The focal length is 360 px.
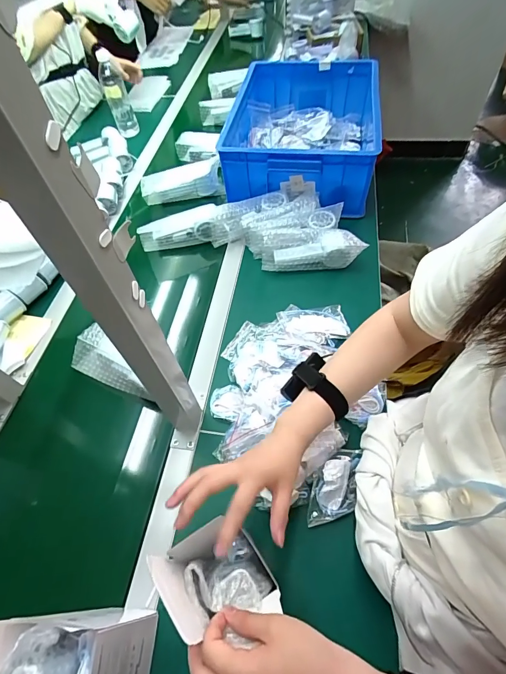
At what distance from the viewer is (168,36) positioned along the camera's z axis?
1535mm

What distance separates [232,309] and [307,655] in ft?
1.813

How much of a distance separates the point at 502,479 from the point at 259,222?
624 mm

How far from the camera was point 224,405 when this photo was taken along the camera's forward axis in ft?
1.952

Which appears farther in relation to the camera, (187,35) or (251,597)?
(187,35)

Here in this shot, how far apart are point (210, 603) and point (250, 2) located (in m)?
1.872

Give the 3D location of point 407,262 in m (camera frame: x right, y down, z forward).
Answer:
(0.565, -0.274, 1.301)

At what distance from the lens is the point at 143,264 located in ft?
2.748

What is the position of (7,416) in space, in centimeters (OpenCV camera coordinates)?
(-43.2, 14.0, 62.6)

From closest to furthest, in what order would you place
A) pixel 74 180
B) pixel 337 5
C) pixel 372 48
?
pixel 74 180, pixel 337 5, pixel 372 48

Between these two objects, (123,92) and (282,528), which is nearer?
(282,528)

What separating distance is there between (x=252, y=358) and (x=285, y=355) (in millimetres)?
68

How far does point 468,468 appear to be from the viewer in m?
0.243

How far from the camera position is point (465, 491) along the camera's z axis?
242 millimetres

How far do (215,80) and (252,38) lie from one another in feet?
1.248

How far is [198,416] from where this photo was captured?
23.53 inches

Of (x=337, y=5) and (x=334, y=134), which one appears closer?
(x=334, y=134)

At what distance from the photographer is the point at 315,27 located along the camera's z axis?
1.215 meters

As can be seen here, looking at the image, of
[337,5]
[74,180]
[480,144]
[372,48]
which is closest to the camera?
[74,180]

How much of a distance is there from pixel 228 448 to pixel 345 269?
43.6 cm

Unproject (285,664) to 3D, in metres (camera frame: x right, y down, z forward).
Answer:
(0.024, 0.238, 0.259)

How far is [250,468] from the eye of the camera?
36.3 cm

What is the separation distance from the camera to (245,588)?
33.2 centimetres
